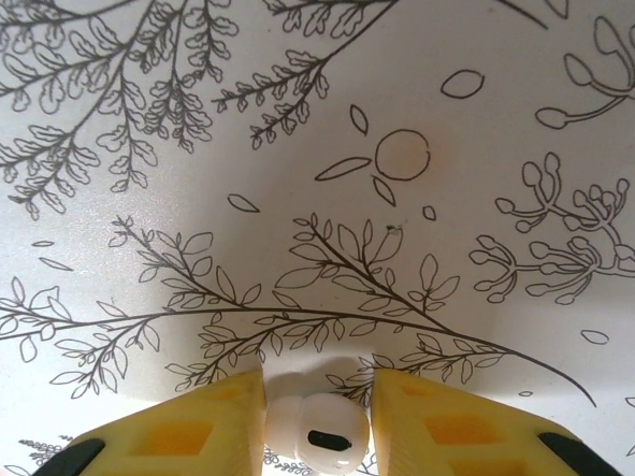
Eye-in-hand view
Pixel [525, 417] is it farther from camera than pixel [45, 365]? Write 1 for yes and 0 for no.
0
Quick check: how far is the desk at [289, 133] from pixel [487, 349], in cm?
6 cm.
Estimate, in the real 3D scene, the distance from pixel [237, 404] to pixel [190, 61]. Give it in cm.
6 cm.
